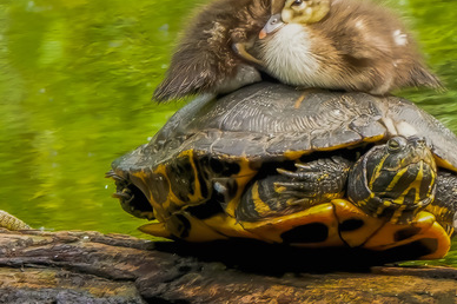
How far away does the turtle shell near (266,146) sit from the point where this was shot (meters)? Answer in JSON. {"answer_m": 0.660}
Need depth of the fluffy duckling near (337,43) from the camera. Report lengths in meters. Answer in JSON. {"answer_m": 0.677}
